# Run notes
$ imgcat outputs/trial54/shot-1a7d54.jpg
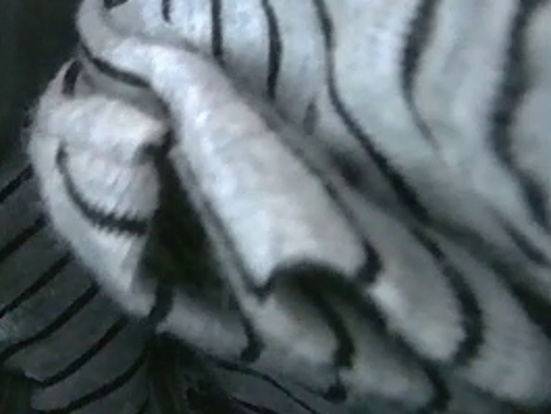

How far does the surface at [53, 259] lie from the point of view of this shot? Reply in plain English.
Somewhere near 105 mm.

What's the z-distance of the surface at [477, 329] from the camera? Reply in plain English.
I'd estimate 69 mm.

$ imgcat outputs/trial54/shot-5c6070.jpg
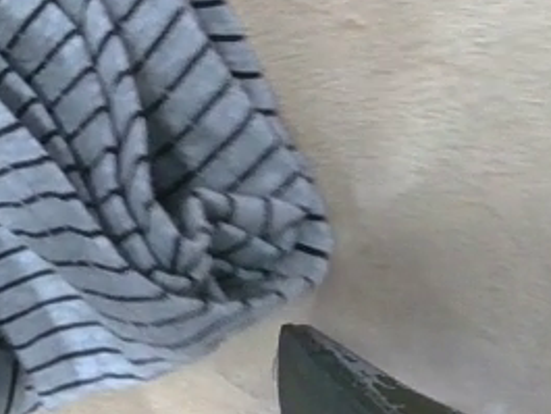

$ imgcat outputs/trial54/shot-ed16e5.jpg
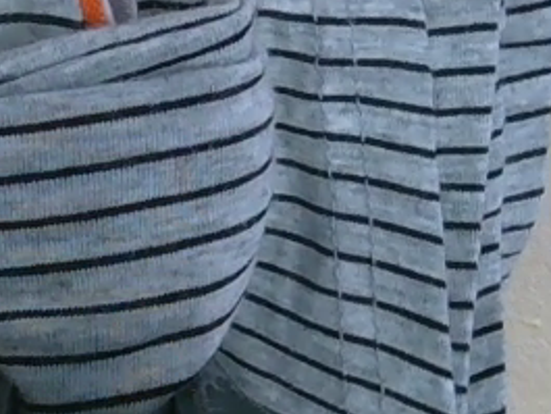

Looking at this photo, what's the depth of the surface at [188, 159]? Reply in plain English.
Approximately 104 mm.

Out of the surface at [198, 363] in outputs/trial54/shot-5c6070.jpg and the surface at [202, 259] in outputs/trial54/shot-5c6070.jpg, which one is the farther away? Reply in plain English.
The surface at [198, 363] in outputs/trial54/shot-5c6070.jpg is more distant.

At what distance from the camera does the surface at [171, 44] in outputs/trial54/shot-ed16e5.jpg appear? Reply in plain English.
It's roughly 101 mm from the lens.

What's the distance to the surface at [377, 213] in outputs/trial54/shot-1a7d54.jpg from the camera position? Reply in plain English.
About 71 mm from the camera.

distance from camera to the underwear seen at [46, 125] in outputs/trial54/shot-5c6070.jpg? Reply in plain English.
Approximately 144 mm.

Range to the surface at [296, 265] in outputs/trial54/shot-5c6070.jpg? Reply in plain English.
Roughly 154 mm.

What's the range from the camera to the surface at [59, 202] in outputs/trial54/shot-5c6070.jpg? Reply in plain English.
I'd say 146 mm.

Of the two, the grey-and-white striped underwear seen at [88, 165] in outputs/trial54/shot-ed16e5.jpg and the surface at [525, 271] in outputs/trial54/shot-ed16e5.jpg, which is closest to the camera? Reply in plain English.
The grey-and-white striped underwear seen at [88, 165] in outputs/trial54/shot-ed16e5.jpg, by the look of it.

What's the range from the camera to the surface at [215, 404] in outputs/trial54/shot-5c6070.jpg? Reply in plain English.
Maybe 184 mm.

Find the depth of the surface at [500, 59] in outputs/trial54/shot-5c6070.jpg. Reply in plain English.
The surface at [500, 59] in outputs/trial54/shot-5c6070.jpg sits about 130 mm away.

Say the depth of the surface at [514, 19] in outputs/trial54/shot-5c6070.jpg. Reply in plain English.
Maybe 127 mm.

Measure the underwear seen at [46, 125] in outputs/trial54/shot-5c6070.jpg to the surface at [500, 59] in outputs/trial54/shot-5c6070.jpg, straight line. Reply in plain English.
About 69 mm apart.

